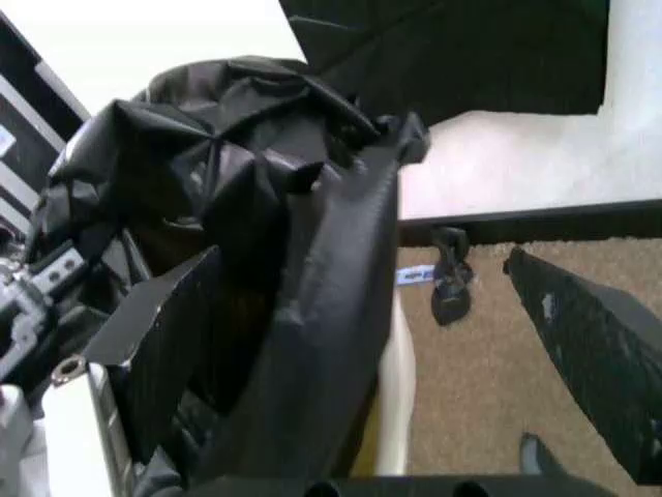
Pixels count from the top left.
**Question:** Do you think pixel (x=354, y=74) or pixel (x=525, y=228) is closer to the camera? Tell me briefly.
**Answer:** Pixel (x=354, y=74), I think.

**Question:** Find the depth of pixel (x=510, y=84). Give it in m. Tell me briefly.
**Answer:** Somewhere near 0.370 m.

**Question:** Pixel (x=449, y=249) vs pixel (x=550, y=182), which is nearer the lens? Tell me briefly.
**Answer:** It looks like pixel (x=550, y=182) is nearer.

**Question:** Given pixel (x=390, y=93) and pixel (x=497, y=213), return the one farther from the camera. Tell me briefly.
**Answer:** Pixel (x=497, y=213) is further away.

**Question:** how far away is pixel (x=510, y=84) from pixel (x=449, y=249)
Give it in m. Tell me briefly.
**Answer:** ~0.254 m

